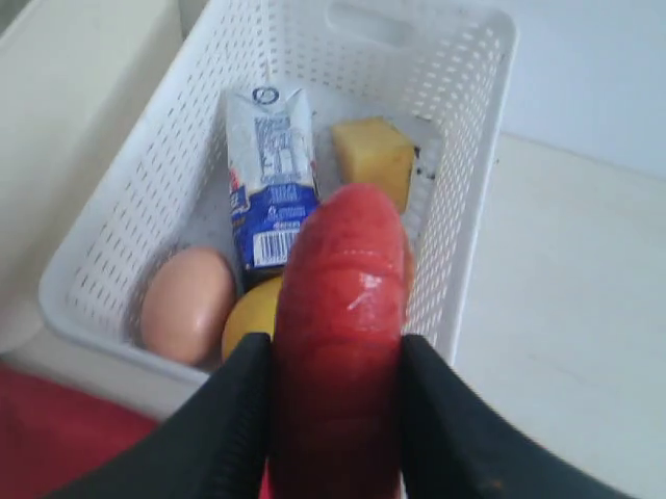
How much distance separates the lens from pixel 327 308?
0.098m

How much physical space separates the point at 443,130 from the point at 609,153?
105 mm

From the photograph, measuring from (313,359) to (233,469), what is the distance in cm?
3.1

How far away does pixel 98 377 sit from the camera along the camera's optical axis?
0.250 meters

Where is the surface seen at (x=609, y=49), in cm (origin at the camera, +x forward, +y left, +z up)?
(26.4, -14.2, 9.2)

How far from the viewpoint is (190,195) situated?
27.9 centimetres

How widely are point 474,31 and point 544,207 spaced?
0.115 metres

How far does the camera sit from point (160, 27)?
0.262 meters

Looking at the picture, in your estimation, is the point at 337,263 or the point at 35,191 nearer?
the point at 337,263

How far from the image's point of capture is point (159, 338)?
229 millimetres

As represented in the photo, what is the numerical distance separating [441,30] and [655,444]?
23.7 centimetres

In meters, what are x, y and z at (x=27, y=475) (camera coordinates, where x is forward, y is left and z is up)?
(0.223, 0.131, -0.107)

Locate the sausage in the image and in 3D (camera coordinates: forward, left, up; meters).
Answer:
[338,344], at (0.095, -0.001, -0.022)

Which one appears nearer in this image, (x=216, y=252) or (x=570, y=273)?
(x=216, y=252)

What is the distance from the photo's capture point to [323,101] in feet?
1.083

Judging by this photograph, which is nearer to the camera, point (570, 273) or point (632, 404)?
point (632, 404)

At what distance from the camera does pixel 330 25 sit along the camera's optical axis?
0.293 m

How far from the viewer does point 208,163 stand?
0.288m
